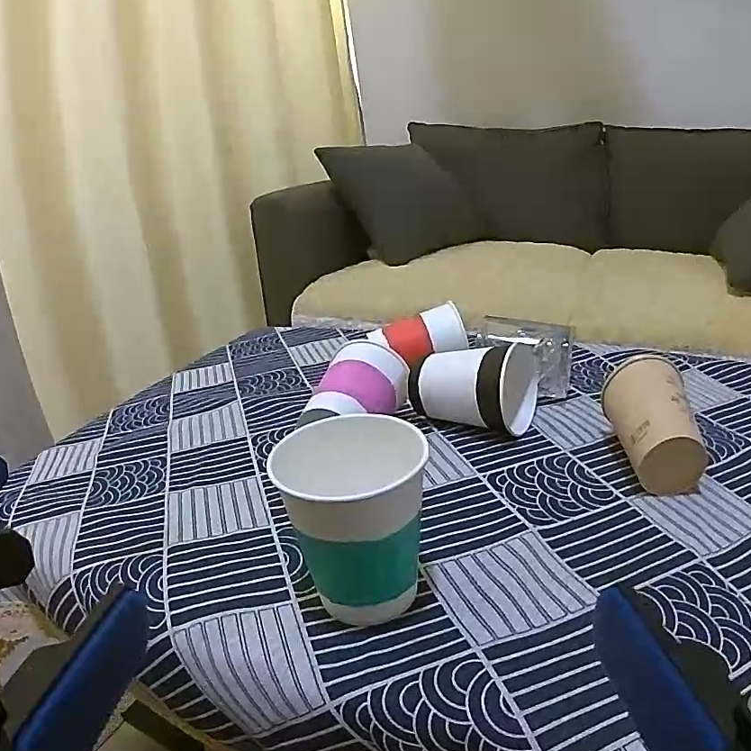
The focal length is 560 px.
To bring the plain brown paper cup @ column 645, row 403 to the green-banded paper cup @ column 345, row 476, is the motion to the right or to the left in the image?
left
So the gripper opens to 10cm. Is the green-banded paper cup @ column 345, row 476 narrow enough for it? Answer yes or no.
yes
